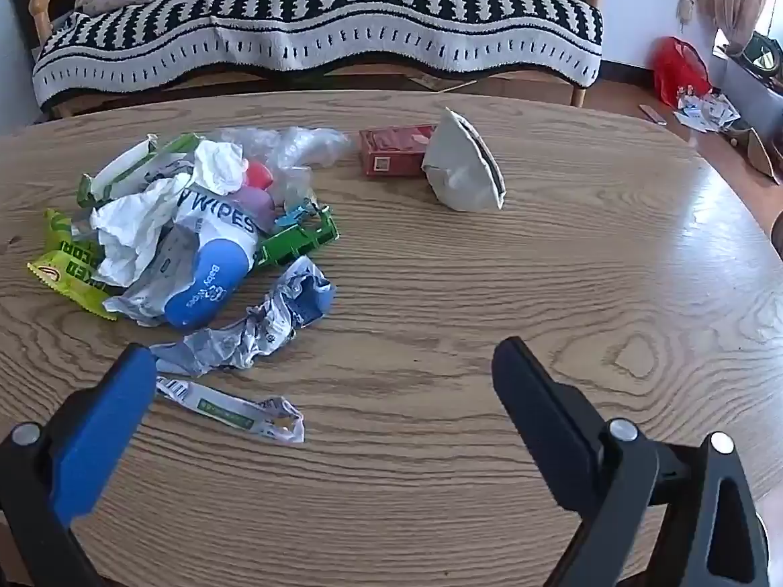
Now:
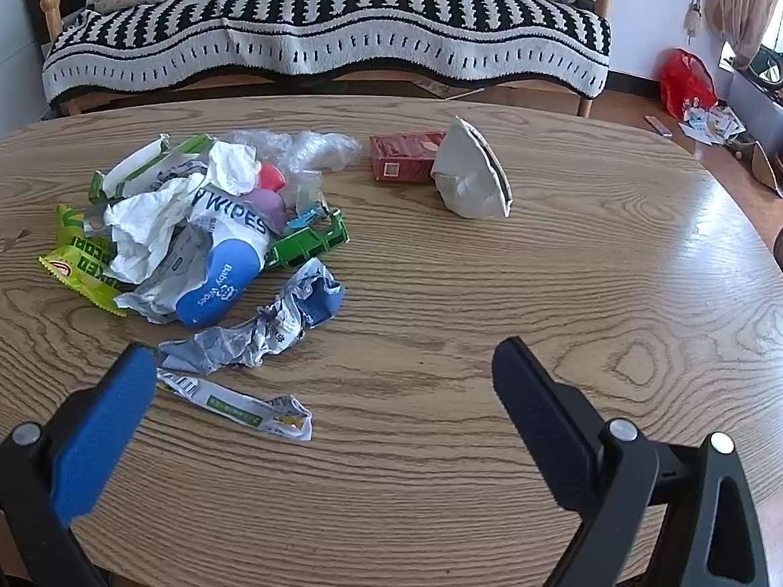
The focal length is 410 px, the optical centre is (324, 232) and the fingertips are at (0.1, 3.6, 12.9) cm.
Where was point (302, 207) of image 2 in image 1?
[290, 205]
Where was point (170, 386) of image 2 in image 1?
[160, 390]
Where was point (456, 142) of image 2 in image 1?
[448, 135]
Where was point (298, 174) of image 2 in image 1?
[287, 171]
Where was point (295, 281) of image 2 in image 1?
[284, 280]
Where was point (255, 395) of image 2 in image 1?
[246, 397]
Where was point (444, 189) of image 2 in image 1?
[436, 182]
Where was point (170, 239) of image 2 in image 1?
[157, 241]
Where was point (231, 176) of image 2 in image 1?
[218, 175]
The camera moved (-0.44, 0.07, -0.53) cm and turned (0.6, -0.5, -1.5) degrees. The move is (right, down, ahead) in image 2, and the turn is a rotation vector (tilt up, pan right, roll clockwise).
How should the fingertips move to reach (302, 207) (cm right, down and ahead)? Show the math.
Same point in image 1: (290, 205)
Lens distortion: small
With the camera's turn undone = (290, 205) rotated by (-0.6, 0.5, 1.5) degrees = (294, 208)
Parallax in x = 294 - 302 = -8 px, too small to triangulate
Depth ≈ 31.2 cm
Right of the camera = (x - centre x) * depth / focal length = (302 - 324) * 31.2 / 410 = -1.7 cm
Down from the camera = (y - centre y) * depth / focal length = (207 - 232) * 31.2 / 410 = -1.9 cm
From the fingertips = (right, down, depth) - fingertips = (-1.7, -1.9, 31.2) - (0.1, 3.6, 12.9) = (-1.8, -5.5, 18.3) cm
Would closing now pinch that exact spot? no
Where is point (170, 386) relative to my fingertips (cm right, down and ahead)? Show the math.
Same point in image 1: (160, 390)
Lens distortion: too large to triangulate
Depth ≈ 22.9 cm
Right of the camera ≈ -9.6 cm
Down from the camera ≈ 9.5 cm
From the fingertips = (right, down, depth) - fingertips = (-9.6, 9.5, 22.9) - (0.1, 3.6, 12.9) = (-9.7, 5.9, 10.0) cm
Would closing now pinch that exact spot? no
